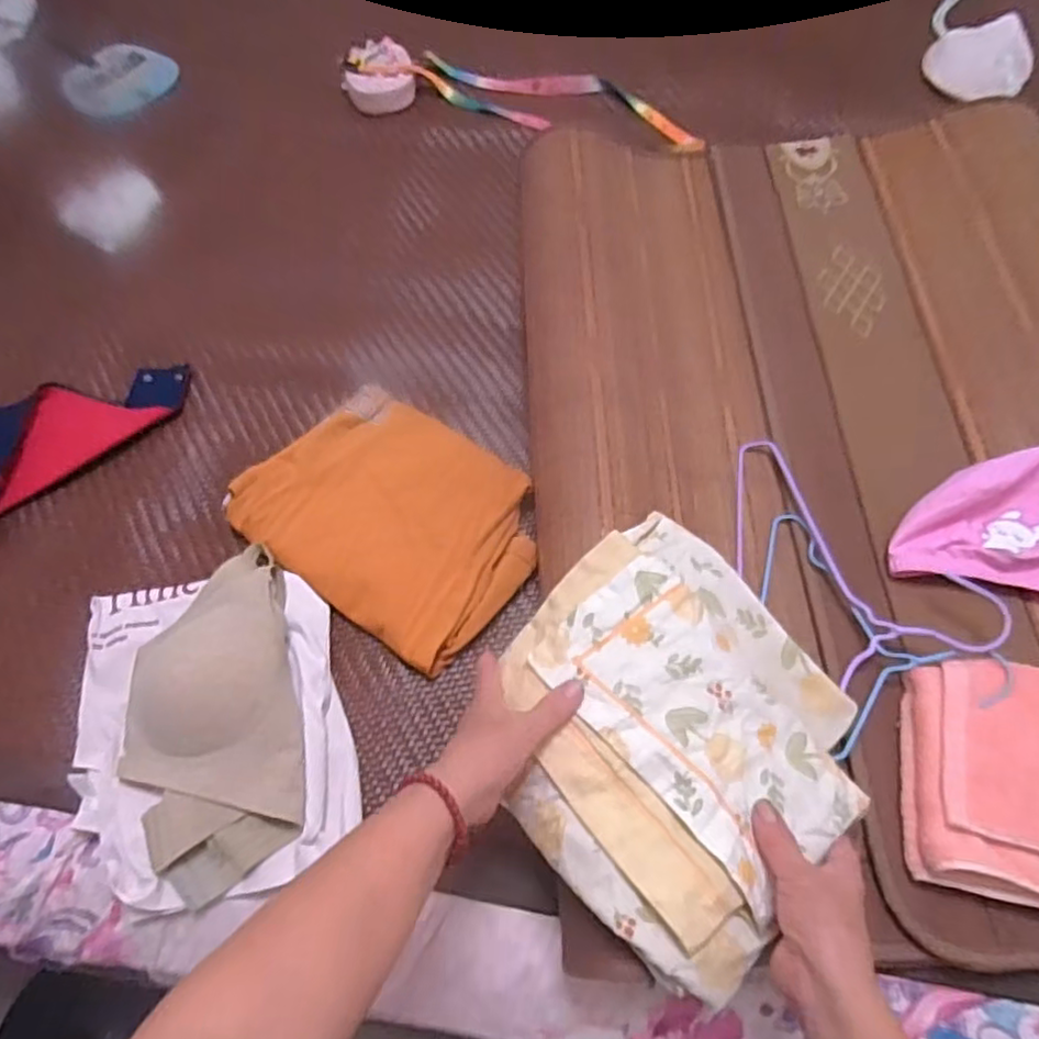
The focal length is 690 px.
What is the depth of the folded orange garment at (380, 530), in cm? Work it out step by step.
Endpoints: (294, 440), (506, 606)
Real size ≈ 27.5 cm
Size in the image = √((506 - 294)² + (606 - 440)²) = 269 px
Depth = focal length × real size / size in the image = 690 × 27.5 / 269 = 70.5 cm
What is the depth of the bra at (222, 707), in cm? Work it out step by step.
Endpoints: (257, 548), (188, 908)
Real size ≈ 32.2 cm
Size in the image = √((257 - 188)² + (908 - 548)²) = 367 px
Depth = focal length × real size / size in the image = 690 × 32.2 / 367 = 60.5 cm
